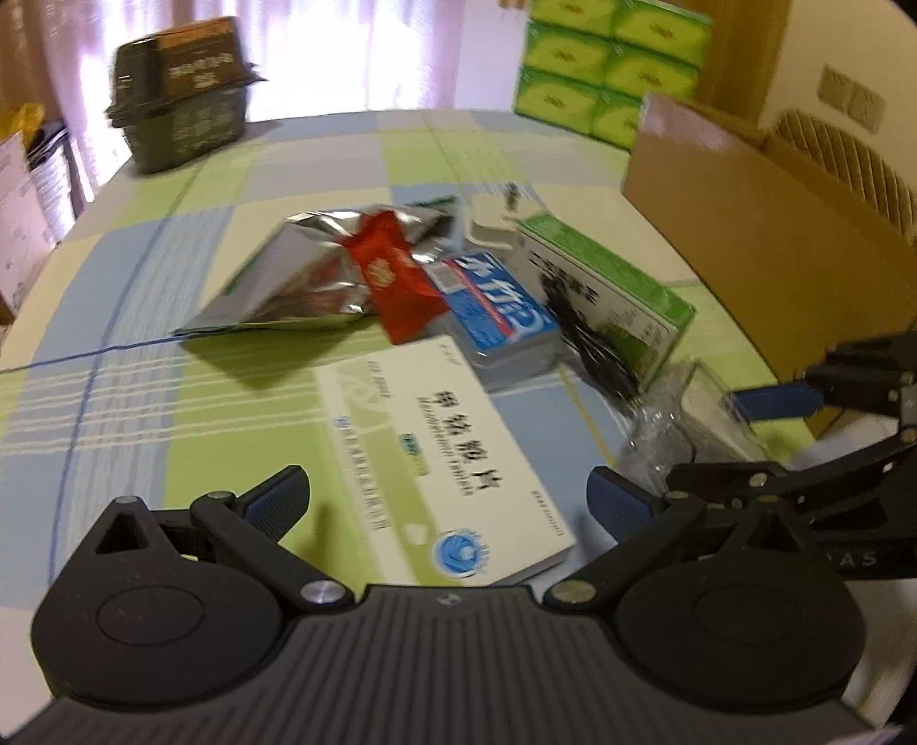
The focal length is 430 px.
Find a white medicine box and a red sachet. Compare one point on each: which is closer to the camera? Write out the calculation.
White medicine box: at (442, 459), depth ≈ 16.5 cm
Red sachet: at (396, 275), depth ≈ 21.7 cm
Comparison: 16.5 < 21.7
Closer to the camera: white medicine box
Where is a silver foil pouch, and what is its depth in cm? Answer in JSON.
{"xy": [298, 275], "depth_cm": 21.1}
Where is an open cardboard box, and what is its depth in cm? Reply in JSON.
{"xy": [774, 230], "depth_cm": 23.3}
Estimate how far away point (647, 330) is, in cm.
20.4
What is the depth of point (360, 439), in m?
0.169
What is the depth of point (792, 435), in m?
0.220
